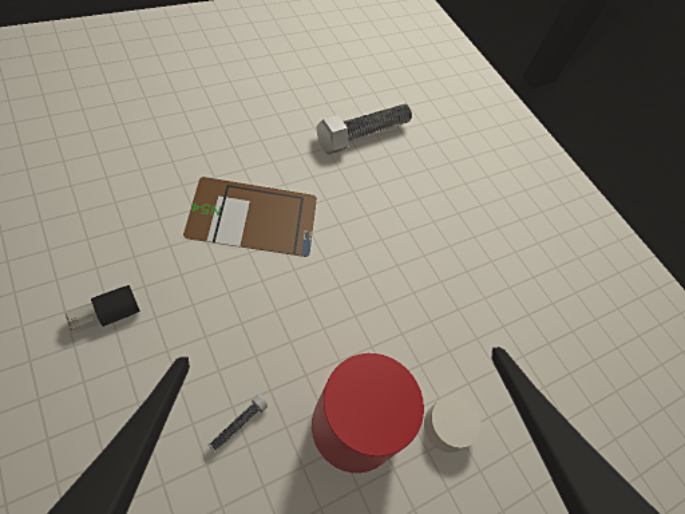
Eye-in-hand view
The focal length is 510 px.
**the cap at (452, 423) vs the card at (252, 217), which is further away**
the card

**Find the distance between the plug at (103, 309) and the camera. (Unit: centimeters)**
29.3cm

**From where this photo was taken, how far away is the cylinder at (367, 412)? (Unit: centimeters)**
25.0cm

